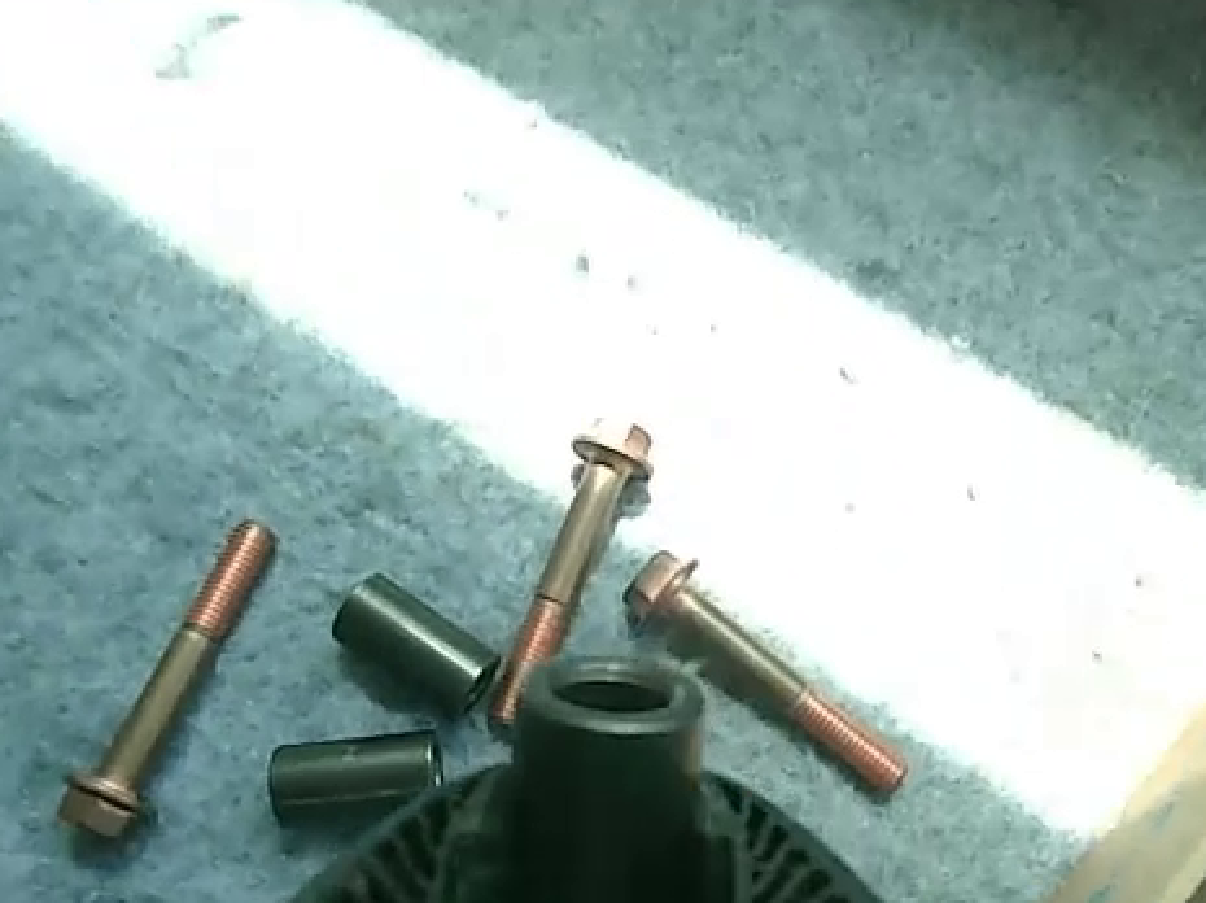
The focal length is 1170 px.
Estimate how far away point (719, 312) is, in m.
0.296
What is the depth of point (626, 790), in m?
0.116
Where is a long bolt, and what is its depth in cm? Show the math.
Pixel: (105, 792)
Opposite edges: (84, 828), (274, 537)
Span in the image = √((274 - 84)² + (828 - 537)²) = 348 px
Physical span ≈ 7.3 cm
Distance = focal length · physical span / span in the image = 1170 · 7.3 / 348 = 24.5 cm
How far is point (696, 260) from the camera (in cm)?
29.9
